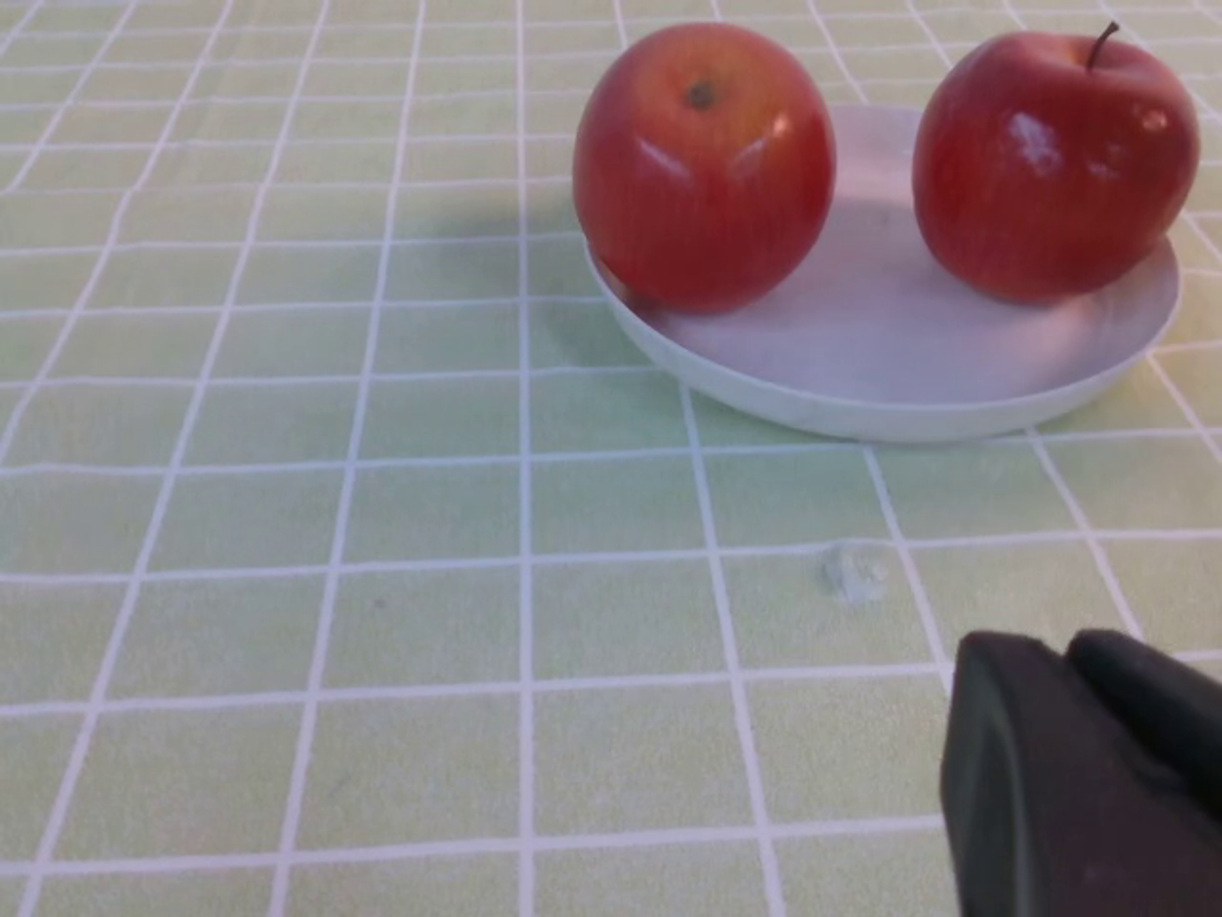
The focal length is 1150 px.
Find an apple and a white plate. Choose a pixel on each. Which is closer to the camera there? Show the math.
Apple: pixel (707, 144), depth ≈ 31.6 cm
White plate: pixel (871, 344), depth ≈ 35.7 cm
Comparison: 31.6 < 35.7
Answer: apple
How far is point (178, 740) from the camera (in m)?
0.255
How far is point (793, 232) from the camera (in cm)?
33.5
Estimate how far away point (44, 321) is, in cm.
37.4
